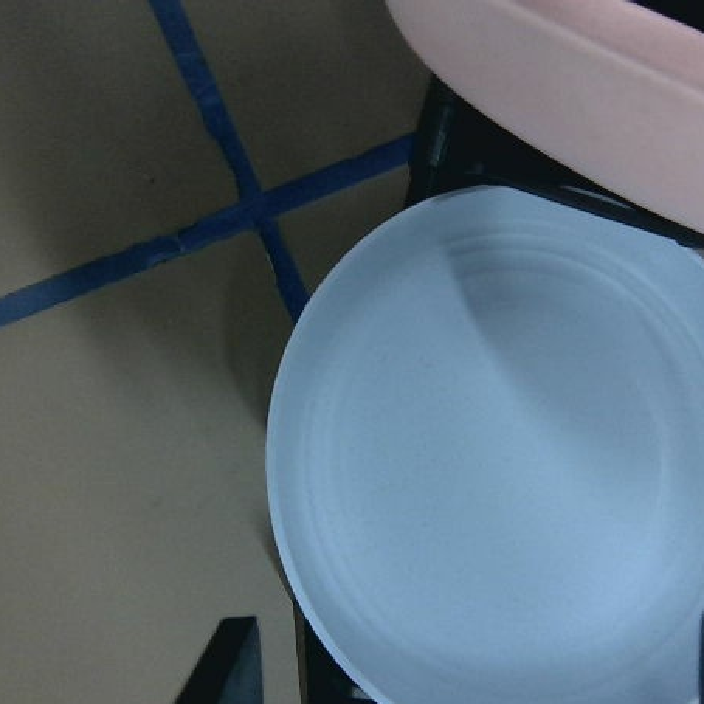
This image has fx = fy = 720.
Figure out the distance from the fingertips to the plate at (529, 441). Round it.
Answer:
0.12 m.
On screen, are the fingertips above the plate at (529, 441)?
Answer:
No.
